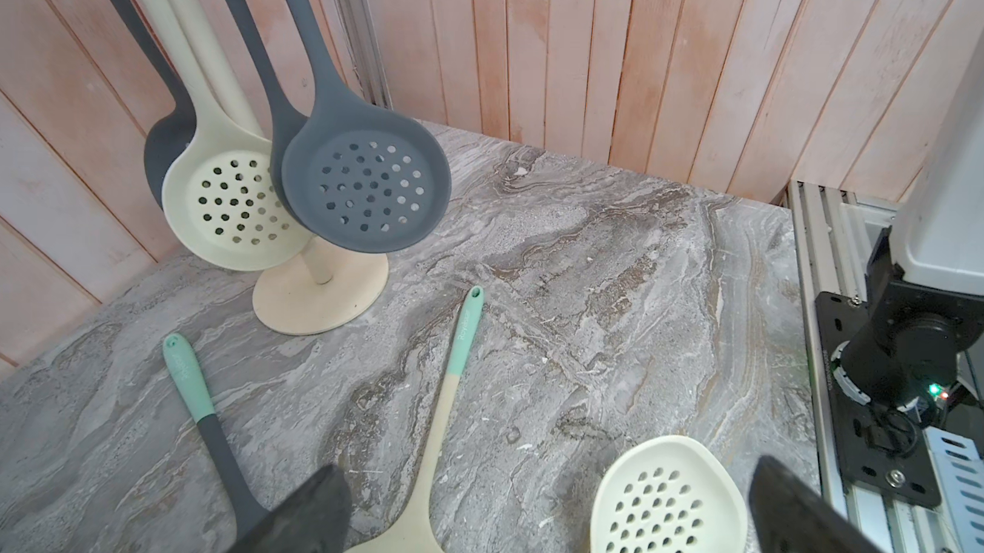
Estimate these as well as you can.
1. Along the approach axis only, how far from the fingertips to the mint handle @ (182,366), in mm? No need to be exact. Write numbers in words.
two hundred twenty millimetres
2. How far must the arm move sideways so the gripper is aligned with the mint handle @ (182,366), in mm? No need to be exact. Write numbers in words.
three hundred thirty-one millimetres to the left
